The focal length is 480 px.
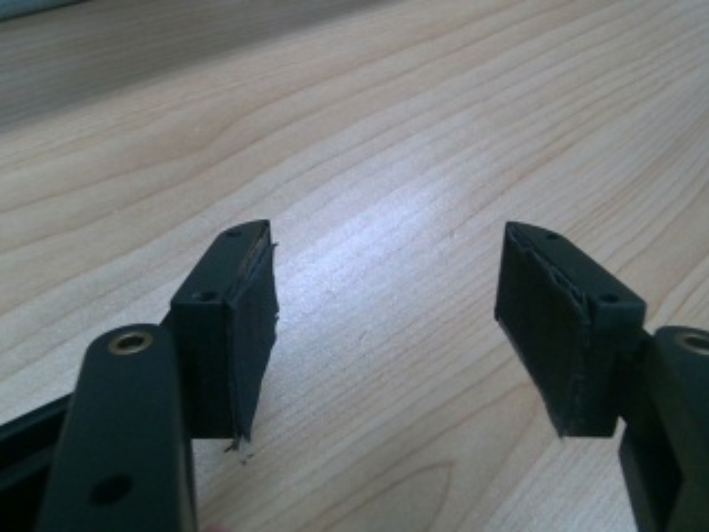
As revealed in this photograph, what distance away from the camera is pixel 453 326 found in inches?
5.87

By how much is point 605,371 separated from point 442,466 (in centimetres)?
6.6

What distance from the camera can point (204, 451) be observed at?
4.69 inches

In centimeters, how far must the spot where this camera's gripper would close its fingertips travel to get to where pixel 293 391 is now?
4.9

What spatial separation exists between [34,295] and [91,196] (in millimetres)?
33

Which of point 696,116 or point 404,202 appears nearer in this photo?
point 404,202

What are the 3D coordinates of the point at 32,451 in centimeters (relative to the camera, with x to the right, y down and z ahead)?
(-4.6, 2.6, 6.8)

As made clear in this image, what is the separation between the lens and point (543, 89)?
0.691 feet

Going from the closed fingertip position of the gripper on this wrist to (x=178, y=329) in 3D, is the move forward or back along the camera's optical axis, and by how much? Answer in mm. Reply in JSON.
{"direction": "back", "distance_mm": 30}

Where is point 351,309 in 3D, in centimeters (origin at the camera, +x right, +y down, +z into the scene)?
(-0.1, 1.3, 14.4)

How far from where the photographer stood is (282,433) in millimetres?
125

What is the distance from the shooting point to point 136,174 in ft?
0.486

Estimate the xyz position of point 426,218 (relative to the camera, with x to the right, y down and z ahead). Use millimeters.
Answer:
(25, -16, 165)

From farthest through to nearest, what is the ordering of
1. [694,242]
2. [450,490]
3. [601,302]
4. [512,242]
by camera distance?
[694,242]
[450,490]
[512,242]
[601,302]

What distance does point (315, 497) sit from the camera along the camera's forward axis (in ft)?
0.393

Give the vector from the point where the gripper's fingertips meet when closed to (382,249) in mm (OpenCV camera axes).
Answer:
(4, -1, 48)

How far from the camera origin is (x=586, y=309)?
7.7 cm

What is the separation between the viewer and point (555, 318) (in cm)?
8.5

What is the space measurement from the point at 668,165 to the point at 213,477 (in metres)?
0.215

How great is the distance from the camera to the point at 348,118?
0.177 meters

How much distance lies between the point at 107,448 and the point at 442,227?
5.08 inches

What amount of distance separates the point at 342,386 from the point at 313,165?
2.97 inches

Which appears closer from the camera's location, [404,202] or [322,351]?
[322,351]

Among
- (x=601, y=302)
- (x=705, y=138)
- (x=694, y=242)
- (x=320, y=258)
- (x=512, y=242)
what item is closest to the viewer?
(x=601, y=302)

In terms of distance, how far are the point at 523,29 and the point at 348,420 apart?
200 millimetres

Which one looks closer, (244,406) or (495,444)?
(244,406)

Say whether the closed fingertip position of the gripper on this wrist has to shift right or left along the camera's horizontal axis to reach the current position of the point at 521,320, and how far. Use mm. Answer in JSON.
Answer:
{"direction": "right", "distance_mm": 30}
